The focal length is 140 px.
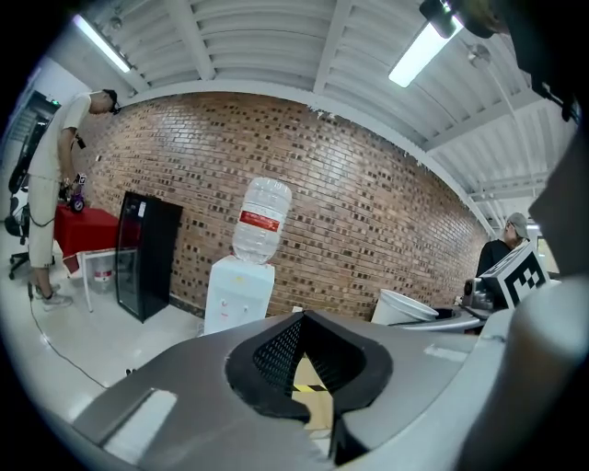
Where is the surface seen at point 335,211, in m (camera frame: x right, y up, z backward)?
(0.342, 0.226, -1.181)

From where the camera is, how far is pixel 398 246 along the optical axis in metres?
1.266

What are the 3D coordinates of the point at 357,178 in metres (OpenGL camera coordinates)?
(0.575, 0.556, -1.189)

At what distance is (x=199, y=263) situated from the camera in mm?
1083

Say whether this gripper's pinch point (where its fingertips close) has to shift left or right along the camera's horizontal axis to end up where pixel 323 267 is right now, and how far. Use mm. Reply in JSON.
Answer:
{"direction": "right", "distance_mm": 231}

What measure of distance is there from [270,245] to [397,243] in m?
1.320

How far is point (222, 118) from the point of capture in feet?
3.373

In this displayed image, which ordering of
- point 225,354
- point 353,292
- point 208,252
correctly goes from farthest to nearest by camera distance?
1. point 353,292
2. point 208,252
3. point 225,354

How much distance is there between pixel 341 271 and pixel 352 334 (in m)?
1.238

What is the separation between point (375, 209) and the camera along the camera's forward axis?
1.220m

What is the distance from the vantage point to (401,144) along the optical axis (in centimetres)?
123.8

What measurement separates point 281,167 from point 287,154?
0.481 ft

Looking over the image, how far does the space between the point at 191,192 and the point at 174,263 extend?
686mm

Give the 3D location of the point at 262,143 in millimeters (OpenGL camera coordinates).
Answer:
(-301, 834, -1089)

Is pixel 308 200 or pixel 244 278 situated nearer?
pixel 244 278

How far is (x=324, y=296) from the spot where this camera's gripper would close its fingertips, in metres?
1.232

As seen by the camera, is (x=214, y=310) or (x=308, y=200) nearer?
(x=214, y=310)

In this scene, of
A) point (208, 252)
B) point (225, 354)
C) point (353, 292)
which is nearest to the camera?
point (225, 354)

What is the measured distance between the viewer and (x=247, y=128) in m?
1.064

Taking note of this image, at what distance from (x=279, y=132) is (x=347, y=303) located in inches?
68.47

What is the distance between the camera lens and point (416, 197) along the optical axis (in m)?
1.274

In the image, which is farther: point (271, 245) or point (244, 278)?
point (271, 245)

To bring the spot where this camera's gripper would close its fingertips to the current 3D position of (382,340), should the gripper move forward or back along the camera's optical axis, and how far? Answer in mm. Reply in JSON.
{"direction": "back", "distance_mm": 57}

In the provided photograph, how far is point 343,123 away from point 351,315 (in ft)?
6.478

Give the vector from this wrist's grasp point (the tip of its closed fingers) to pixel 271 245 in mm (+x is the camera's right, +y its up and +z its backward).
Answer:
(-132, 13, -561)

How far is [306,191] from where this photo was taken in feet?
3.769

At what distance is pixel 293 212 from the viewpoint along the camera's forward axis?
114.7 centimetres
